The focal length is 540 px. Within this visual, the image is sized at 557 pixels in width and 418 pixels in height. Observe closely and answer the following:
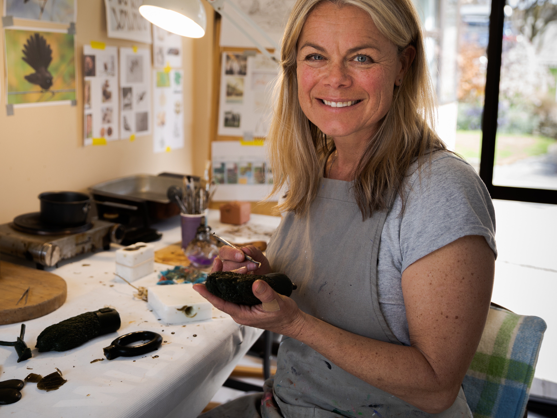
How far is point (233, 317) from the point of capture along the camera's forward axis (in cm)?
104

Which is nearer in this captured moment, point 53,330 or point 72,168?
point 53,330

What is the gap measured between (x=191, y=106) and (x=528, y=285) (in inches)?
79.4

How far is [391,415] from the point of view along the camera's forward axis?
1.11 meters

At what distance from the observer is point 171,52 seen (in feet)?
9.07

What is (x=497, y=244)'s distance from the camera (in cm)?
253

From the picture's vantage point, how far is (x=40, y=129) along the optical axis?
6.43ft

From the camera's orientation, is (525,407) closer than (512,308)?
Yes

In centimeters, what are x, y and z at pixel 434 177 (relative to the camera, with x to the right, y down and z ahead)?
(31, -6, 109)

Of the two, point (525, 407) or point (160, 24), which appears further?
point (160, 24)

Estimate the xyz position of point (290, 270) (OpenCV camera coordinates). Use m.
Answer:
(0.03, 0.15, 1.33)

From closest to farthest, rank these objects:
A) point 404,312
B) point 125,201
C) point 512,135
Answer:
point 404,312
point 125,201
point 512,135

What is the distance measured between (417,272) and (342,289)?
202mm

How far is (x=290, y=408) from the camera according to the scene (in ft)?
3.90

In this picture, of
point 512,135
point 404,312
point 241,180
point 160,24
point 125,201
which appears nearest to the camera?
point 404,312

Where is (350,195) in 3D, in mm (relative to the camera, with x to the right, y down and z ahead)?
(164, -31, 1249)

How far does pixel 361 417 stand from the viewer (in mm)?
1120

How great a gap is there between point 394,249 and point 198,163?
7.12ft

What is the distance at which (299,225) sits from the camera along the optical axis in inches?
52.9

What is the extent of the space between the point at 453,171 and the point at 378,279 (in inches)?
10.4

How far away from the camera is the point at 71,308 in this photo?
1.41m

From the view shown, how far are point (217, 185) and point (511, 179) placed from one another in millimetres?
3741

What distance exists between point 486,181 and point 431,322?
1710mm
